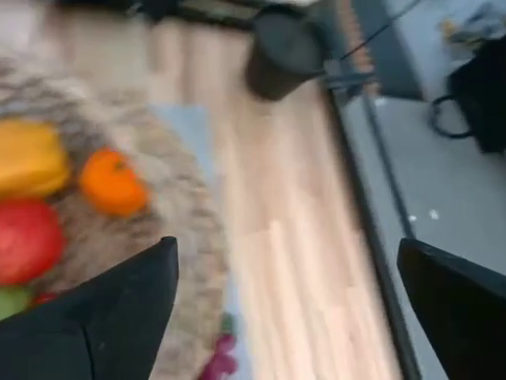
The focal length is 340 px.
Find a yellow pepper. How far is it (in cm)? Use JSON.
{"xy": [18, 157], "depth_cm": 30.0}
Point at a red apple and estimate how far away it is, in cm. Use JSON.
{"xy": [17, 240], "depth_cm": 27.5}
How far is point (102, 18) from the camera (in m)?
0.46
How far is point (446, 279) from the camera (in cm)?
8.3
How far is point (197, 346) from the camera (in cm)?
27.6
